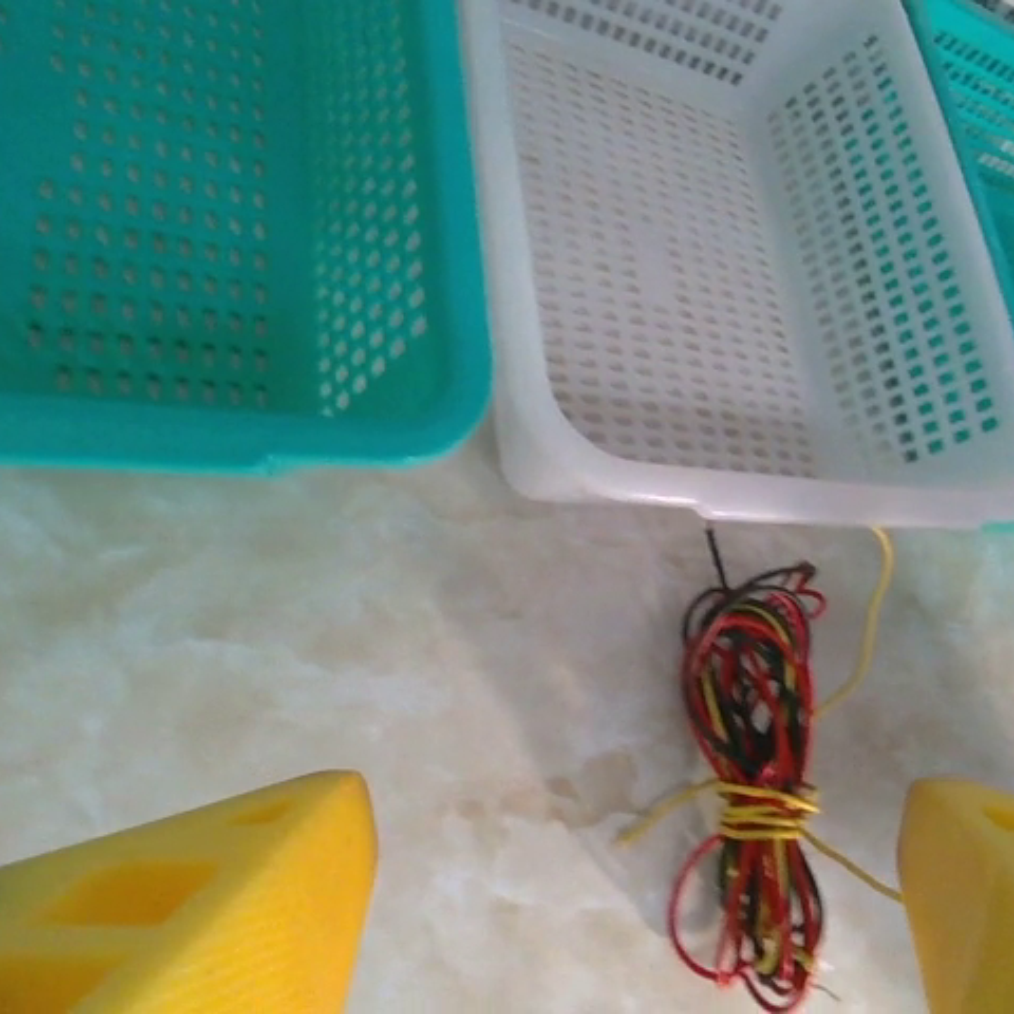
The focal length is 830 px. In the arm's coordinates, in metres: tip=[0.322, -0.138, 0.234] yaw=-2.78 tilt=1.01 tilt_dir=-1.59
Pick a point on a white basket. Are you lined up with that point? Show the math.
White basket: pixel (750, 311)
Going straight down, the gripper lands at: (277, 874)
Offset right in the picture ≈ 0.191 m
Offset up in the picture ≈ 0.292 m
Picture right, in the arm's axes = (cos(yaw), sin(yaw)) = (cos(-2.78), sin(-2.78)) = (-0.935, -0.354)
Picture up, in the arm's axes = (-sin(yaw), cos(yaw)) = (0.354, -0.935)
Move = offset right · picture right + offset up · picture up = 0.191 · (-0.935, -0.354) + 0.292 · (0.354, -0.935) = (-0.075, -0.341) m
New position = tip + move = (0.322, -0.138) + (-0.075, -0.341) = (0.247, -0.479) m
Distance to move = √((-0.075)² + (-0.341)²) = 0.349 m
Lined up (within 0.02 m)? 0.349 ≥ 0.02, so no
